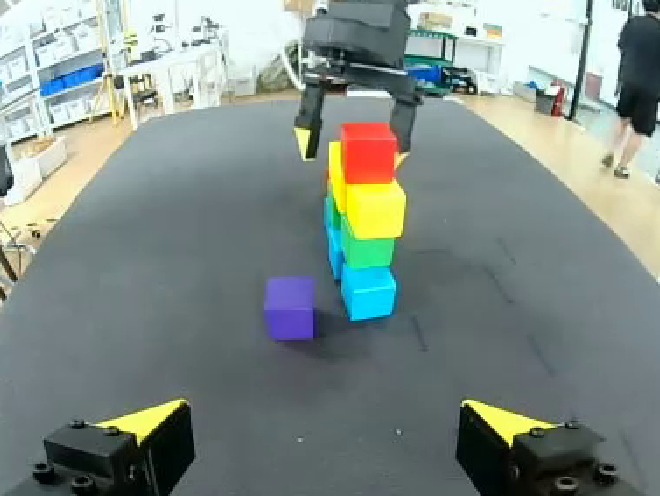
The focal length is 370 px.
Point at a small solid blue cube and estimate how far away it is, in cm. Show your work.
Pixel: (368, 288)
Edges: (369, 269), (369, 318)
Apparent size = 318 − 269 = 49 px
Physical size ≈ 3.4 cm
Distance from the camera = focal length × physical size / apparent size = 370 × 3.4 / 49 = 25.7 cm
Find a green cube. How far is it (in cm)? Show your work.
Pixel: (359, 253)
Edges: (344, 242), (394, 242)
Apparent size = 394 − 344 = 50 px
Physical size ≈ 3.3 cm
Distance from the camera = focal length × physical size / apparent size = 370 × 3.3 / 50 = 24.4 cm
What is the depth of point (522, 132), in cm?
295.8
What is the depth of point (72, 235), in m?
0.34
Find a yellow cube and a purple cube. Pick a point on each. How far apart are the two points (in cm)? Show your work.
Yellow cube: pixel (375, 205), depth ≈ 21.6 cm
Purple cube: pixel (289, 297), depth ≈ 23.2 cm
Offset in the image plane ≈ 7.6 cm
Depth offset = 23.2 − 21.6 = 1.6 cm
Straight-line distance = √(offset in the image plane² + depth offset²) = √(7.6² + 1.6²) = 7.8 cm
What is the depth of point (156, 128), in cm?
59.9
